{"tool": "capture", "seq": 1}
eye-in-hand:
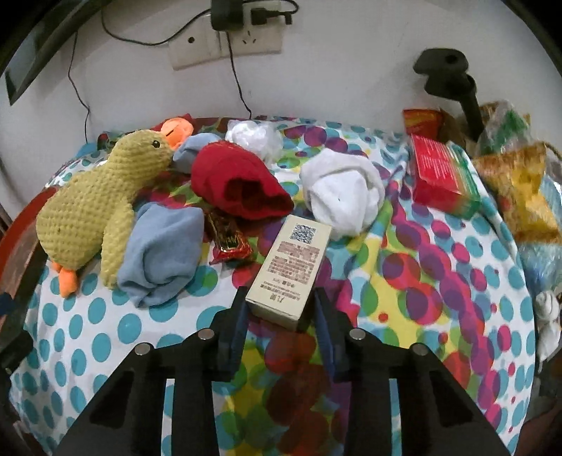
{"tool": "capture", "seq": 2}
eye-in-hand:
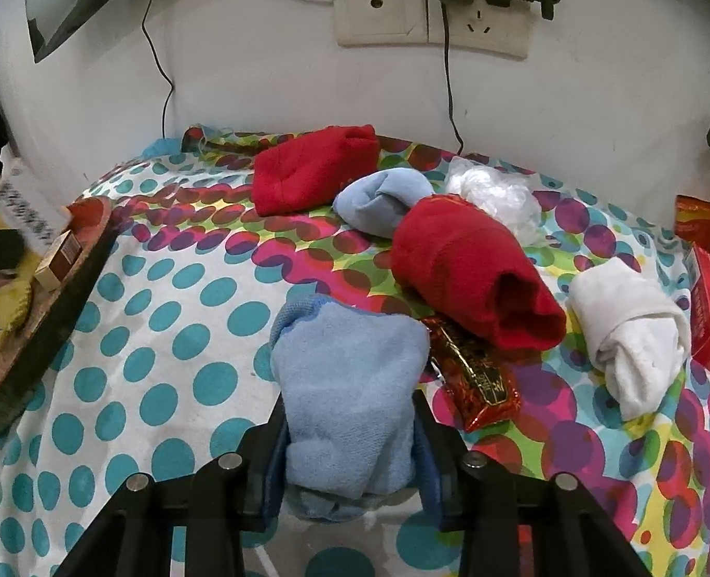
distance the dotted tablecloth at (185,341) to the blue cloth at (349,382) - 113 millimeters.
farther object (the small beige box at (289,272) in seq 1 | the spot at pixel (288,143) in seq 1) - The spot at pixel (288,143) in seq 1.
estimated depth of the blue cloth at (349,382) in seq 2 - 96 millimeters.
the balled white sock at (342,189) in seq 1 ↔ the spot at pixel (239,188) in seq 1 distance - 72 millimeters.
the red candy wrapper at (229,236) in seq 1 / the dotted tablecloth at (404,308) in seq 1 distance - 126 millimeters.
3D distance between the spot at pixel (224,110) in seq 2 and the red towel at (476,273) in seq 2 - 384 millimeters.
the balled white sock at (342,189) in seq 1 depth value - 137 millimeters.
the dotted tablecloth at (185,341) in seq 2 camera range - 160 millimeters.
